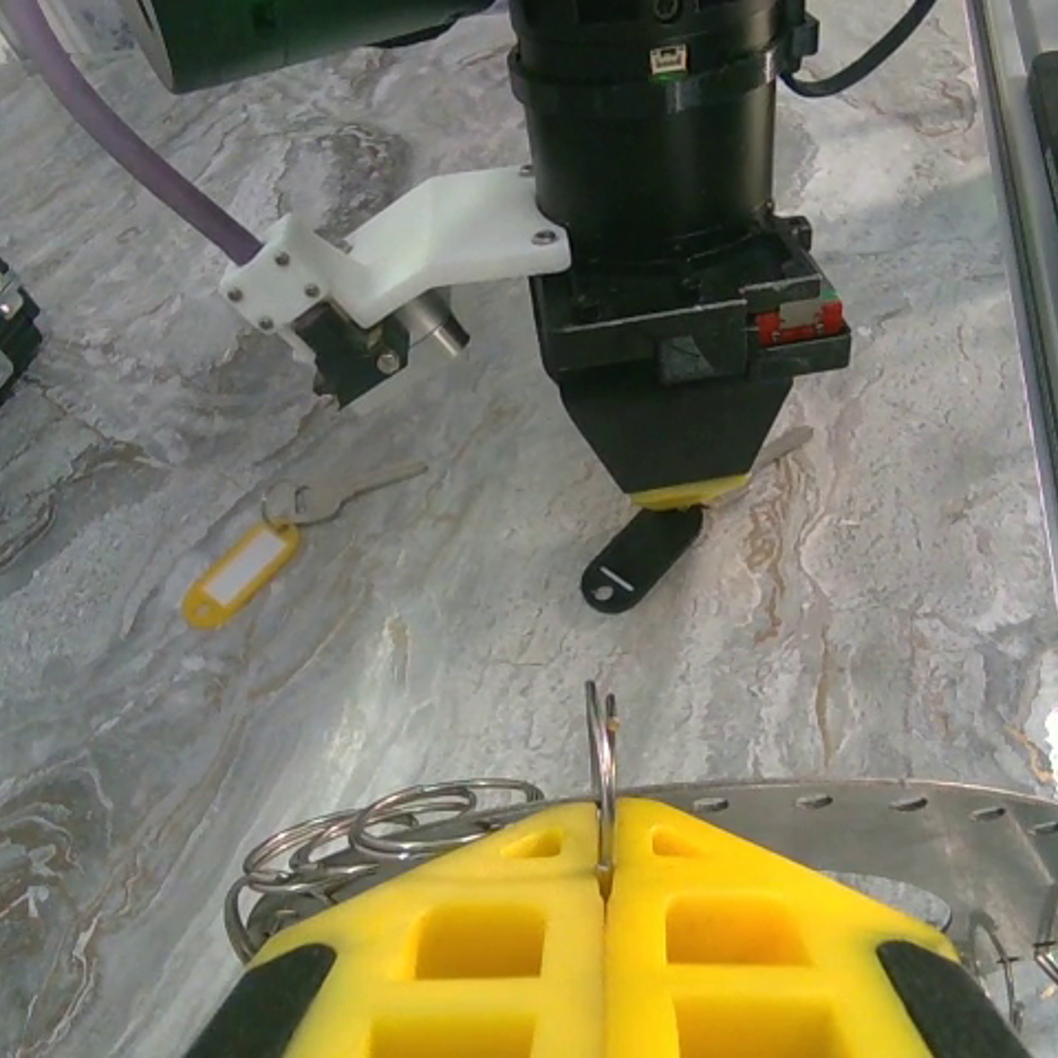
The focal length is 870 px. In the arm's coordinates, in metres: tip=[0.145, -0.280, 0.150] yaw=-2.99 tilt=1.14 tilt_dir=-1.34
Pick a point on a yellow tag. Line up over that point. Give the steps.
Yellow tag: pixel (236, 578)
Going straight down, the gripper lands at: (704, 1054)
Offset right in the picture ≈ -0.153 m
Offset up in the picture ≈ 0.146 m
Picture right, in the arm's axes = (cos(yaw), sin(yaw)) = (cos(-2.99), sin(-2.99)) = (-0.989, -0.151)
Picture up, in the arm's axes = (-sin(yaw), cos(yaw)) = (0.151, -0.989)
Move = offset right · picture right + offset up · picture up = -0.153 · (-0.989, -0.151) + 0.146 · (0.151, -0.989) = (0.173, -0.121) m
Goal = tip + move = (0.145, -0.280) + (0.173, -0.121) = (0.318, -0.401) m
Distance to move = √(0.173² + (-0.121)²) = 0.211 m
Already lined up (within 0.02 m)? 0.211 ≥ 0.02, so no
